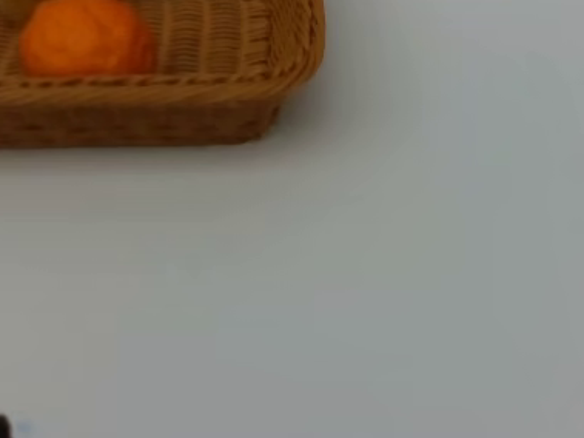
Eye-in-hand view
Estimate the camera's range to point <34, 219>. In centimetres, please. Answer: 51.2 cm.
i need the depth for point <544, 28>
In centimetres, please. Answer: 61.4 cm.
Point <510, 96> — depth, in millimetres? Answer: 570 mm.
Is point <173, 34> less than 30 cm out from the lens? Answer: No.
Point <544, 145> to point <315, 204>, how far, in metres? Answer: 0.141 m.
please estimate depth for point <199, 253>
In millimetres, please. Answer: 492 mm.
